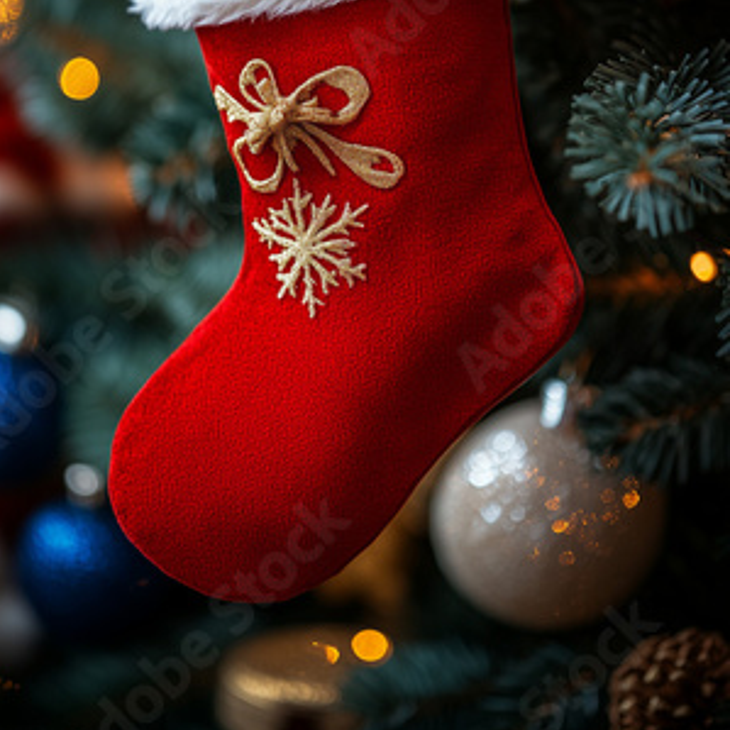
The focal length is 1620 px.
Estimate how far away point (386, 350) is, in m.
0.497
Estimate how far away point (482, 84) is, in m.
0.496
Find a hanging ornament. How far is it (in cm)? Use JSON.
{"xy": [540, 521], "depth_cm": 53.7}
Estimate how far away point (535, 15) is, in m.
0.566
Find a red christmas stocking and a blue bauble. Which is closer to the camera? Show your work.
Red christmas stocking: at (343, 147), depth ≈ 49.2 cm
Blue bauble: at (86, 572), depth ≈ 63.1 cm
Depths: 49.2 < 63.1
Closer: red christmas stocking
